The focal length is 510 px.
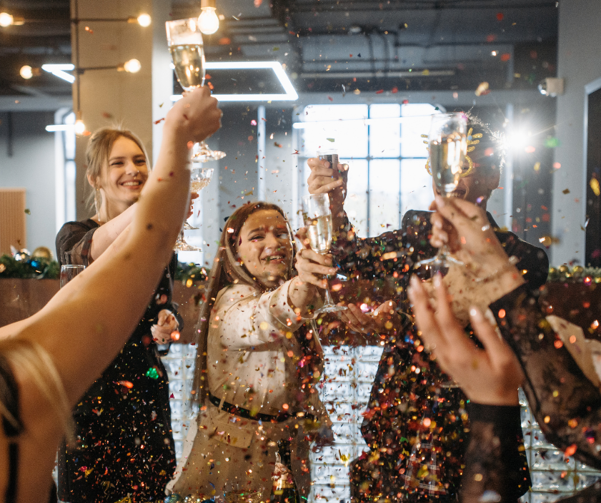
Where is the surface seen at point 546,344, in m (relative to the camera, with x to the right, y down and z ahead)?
(0.28, 0.11, 0.58)

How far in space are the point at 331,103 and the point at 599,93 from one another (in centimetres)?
500

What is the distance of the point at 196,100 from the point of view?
0.58 metres

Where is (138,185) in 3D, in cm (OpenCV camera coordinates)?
(-53, -22, 169)

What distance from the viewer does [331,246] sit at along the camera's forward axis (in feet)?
2.97

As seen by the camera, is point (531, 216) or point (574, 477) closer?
point (574, 477)

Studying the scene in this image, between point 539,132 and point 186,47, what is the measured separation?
321 inches

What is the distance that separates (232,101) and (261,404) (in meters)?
7.49

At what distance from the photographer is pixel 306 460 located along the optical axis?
1.28 metres

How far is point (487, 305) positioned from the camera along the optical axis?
60 cm

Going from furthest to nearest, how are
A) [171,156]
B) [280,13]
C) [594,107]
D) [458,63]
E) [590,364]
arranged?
[458,63], [280,13], [594,107], [590,364], [171,156]

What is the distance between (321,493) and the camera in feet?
7.42

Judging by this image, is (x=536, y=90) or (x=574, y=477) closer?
(x=574, y=477)

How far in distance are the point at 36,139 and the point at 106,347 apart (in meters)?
10.5

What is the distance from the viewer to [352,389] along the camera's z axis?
80.2 inches

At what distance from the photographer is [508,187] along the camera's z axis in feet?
27.6

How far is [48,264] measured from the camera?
9.23ft

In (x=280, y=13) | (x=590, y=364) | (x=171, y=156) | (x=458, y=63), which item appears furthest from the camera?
(x=458, y=63)

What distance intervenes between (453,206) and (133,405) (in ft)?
3.84

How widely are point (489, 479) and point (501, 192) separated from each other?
30.0 feet

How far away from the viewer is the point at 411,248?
1.34 m

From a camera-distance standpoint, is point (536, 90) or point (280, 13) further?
point (536, 90)

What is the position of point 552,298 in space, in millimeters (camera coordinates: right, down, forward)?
(1051, 197, 2130)
